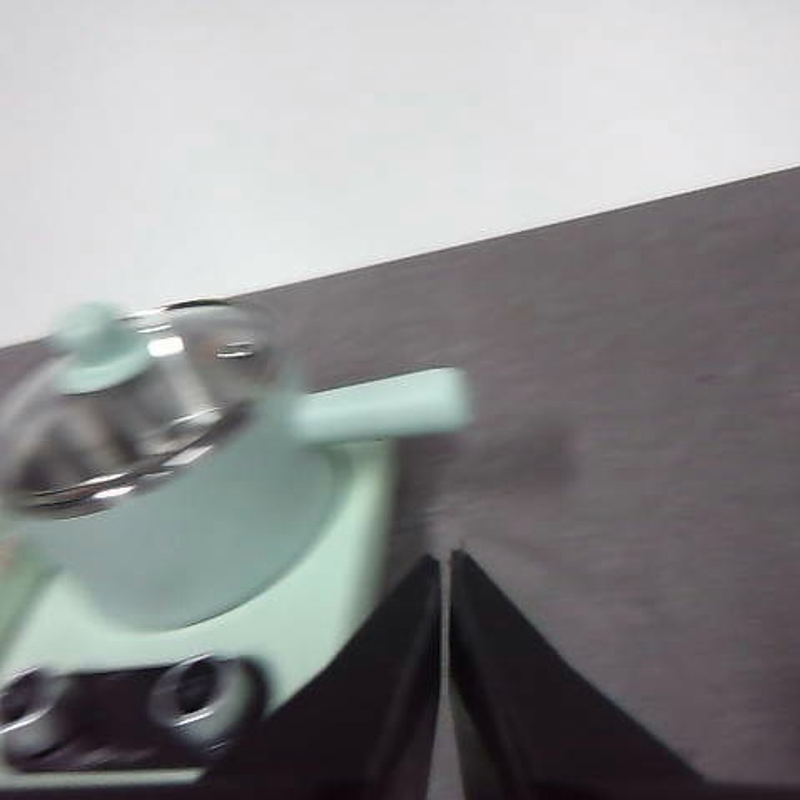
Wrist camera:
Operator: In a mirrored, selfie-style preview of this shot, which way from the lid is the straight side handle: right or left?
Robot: left
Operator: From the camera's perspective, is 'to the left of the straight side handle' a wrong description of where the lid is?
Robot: no
